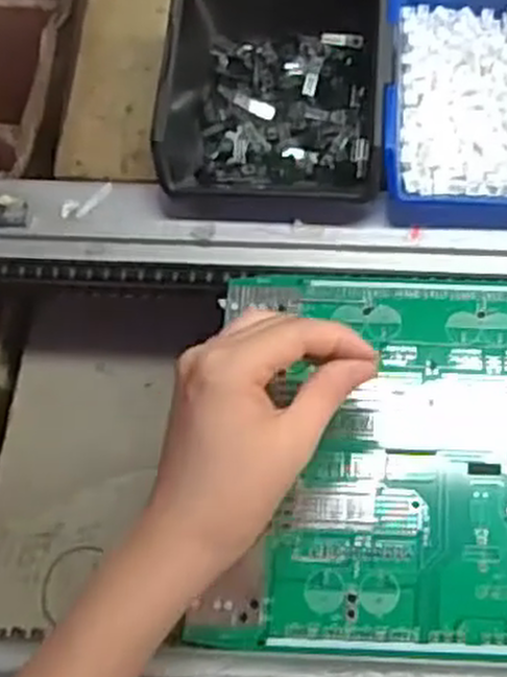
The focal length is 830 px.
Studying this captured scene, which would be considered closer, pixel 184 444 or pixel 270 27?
pixel 184 444

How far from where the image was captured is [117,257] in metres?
0.472

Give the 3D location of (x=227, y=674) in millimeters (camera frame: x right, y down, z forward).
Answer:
(-9, 145, 381)

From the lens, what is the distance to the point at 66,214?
473 mm

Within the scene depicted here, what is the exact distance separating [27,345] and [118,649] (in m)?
0.287

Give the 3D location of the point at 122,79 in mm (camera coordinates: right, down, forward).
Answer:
(-79, -158, 513)

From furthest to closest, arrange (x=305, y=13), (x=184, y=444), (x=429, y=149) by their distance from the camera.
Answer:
(x=305, y=13), (x=429, y=149), (x=184, y=444)

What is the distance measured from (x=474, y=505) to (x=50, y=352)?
30.7 centimetres

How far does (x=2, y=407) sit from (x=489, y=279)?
32.6 centimetres

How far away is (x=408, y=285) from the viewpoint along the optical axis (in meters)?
0.441

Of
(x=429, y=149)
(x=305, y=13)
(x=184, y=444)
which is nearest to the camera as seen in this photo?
(x=184, y=444)

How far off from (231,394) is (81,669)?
0.359 ft

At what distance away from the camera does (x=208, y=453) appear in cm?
33.4

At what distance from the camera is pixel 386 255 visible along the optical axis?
0.444 meters

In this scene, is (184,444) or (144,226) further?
(144,226)

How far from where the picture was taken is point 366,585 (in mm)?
392

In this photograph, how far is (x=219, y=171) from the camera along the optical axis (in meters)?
0.468

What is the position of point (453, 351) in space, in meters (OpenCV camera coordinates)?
(0.104, 0.007, 0.425)

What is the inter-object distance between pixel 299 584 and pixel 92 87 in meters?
0.315

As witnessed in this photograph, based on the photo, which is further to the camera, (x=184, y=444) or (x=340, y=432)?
(x=340, y=432)

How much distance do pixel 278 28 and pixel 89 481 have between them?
0.974 feet

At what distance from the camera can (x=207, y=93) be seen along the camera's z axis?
19.06 inches

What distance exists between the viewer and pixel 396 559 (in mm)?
394
